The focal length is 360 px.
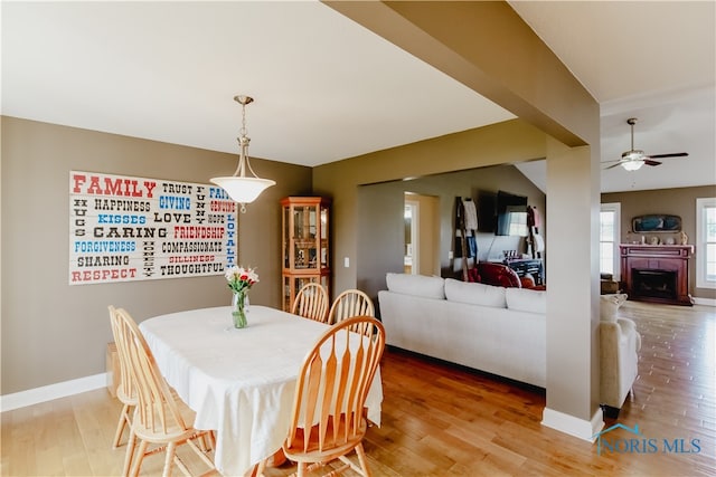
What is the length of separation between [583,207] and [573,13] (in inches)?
50.1

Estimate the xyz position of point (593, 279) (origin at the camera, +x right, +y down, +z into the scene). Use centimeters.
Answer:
(160, 28, 246)

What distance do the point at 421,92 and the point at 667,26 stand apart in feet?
4.15

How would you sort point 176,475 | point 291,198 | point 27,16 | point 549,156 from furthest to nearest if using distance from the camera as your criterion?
point 291,198 → point 549,156 → point 176,475 → point 27,16

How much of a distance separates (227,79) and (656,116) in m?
4.31

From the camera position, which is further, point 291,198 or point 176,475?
point 291,198

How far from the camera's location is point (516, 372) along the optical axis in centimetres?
315

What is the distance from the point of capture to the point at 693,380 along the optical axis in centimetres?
337

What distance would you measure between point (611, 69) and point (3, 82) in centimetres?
368

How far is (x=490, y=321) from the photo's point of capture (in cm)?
328

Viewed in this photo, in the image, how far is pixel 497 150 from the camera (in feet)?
10.0

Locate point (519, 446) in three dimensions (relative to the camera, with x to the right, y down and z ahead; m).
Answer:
(1.04, 1.34, 2.34)

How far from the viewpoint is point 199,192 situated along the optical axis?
3.87 meters

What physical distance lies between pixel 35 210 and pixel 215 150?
1.64 m

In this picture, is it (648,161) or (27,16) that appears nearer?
(27,16)

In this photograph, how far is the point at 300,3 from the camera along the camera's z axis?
151cm

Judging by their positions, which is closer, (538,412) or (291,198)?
(538,412)

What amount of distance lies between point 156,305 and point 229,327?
1590 mm

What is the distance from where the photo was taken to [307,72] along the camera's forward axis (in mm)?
2131

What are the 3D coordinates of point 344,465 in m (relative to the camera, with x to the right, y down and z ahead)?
(-0.08, 1.35, 2.14)

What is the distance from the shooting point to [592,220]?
2.42m

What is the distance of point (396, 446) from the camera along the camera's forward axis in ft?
7.69

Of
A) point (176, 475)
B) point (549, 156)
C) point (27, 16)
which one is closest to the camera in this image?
point (27, 16)
